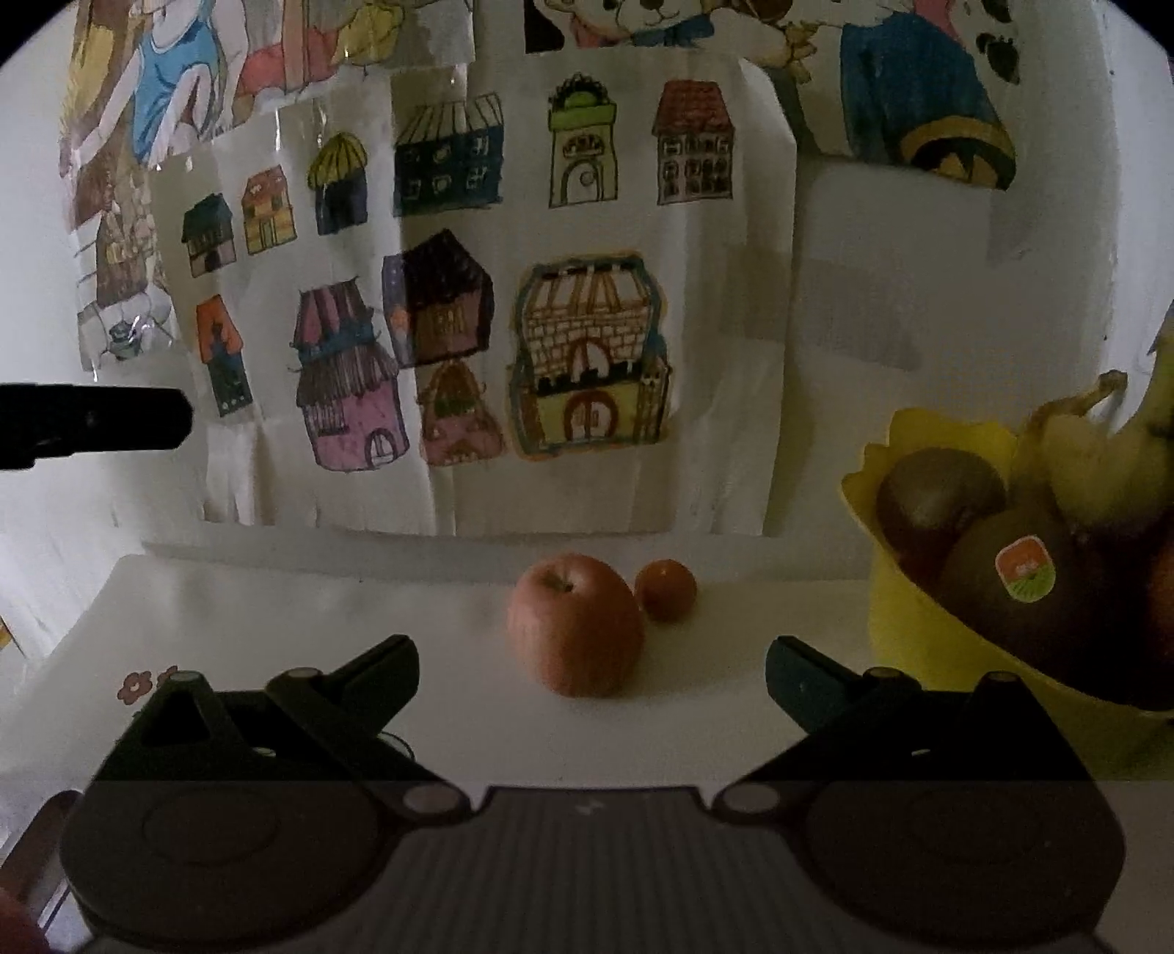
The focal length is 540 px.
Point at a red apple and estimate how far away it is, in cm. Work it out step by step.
Pixel: (577, 627)
Endpoints: (575, 553), (575, 696)
Apparent size = 696 - 553 = 143 px
Actual size ≈ 6.6 cm
Depth = focal length * actual size / apparent size = 540 * 6.6 / 143 = 24.9 cm
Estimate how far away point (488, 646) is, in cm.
28.2
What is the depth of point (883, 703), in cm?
7.6
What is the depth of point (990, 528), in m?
0.15
